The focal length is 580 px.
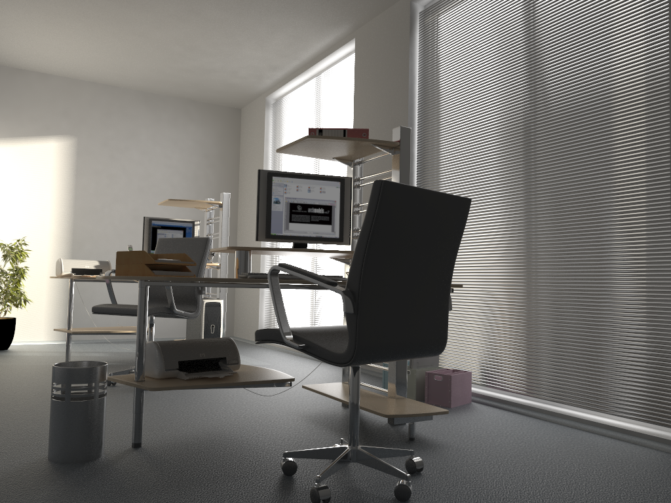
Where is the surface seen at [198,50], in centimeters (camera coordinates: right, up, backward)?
(-134, 198, -571)

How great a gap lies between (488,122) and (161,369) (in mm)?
2564

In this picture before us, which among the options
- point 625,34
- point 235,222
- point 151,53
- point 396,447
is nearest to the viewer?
point 396,447

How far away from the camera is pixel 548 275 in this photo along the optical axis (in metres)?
3.33

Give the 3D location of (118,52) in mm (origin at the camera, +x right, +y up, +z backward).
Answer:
(-2172, 1994, -5827)

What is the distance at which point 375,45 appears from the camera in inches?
193

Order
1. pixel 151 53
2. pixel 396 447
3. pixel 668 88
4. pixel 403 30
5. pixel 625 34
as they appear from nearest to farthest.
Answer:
pixel 396 447 < pixel 668 88 < pixel 625 34 < pixel 403 30 < pixel 151 53

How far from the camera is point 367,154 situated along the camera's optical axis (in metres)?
3.29

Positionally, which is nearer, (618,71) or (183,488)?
(183,488)

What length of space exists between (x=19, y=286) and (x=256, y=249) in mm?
4244

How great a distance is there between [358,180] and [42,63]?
4517 mm

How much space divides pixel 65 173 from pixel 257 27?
2.92m

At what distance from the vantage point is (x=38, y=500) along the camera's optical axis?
1872 mm

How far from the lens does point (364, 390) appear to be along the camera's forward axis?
3201 mm

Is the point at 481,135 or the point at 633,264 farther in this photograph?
the point at 481,135

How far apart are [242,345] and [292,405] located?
3320 millimetres

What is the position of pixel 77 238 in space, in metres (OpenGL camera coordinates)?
(-2.91, 0.14, -6.56)

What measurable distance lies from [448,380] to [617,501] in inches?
60.2

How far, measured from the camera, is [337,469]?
2026mm

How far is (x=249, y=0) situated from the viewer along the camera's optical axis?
4.69 m

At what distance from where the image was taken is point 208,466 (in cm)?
225

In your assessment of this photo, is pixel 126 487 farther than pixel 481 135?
No

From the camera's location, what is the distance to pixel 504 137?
145 inches
